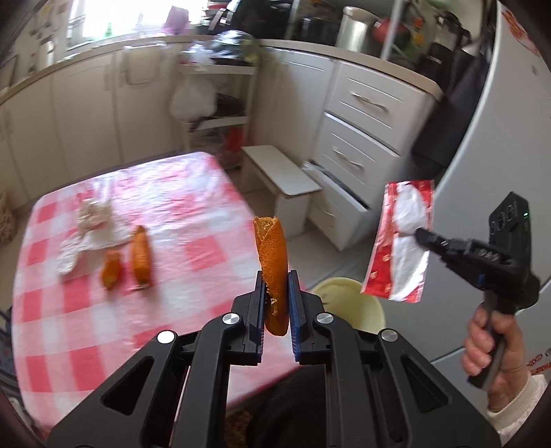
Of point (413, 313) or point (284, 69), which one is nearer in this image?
point (413, 313)

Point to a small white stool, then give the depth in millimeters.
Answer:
(282, 172), 820 millimeters

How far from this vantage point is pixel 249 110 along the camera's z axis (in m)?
1.01

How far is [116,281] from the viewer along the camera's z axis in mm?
227

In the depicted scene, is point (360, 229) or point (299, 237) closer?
point (360, 229)

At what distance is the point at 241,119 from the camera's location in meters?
1.00

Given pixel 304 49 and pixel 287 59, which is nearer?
pixel 304 49

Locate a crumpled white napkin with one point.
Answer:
(87, 234)

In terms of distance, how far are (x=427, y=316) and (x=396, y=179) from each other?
0.46 meters

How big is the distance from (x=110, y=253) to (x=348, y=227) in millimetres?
729

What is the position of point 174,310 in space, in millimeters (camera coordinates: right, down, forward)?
(-123, 107, 225)

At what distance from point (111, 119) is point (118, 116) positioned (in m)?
0.05

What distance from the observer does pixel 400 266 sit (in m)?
0.20

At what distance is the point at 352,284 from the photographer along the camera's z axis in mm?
519

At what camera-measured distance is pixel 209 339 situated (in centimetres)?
6.5

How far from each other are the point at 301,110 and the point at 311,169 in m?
0.26

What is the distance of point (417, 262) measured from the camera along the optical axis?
0.635 ft

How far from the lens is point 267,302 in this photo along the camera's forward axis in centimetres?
10.3

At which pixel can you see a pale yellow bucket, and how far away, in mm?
(358,306), 526 mm

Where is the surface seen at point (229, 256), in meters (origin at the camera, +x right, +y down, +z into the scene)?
(-0.064, 0.047, 0.300)

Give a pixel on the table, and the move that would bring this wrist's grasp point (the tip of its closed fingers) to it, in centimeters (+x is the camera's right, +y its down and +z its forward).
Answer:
(193, 220), offset (-13.4, -4.0, 20.6)
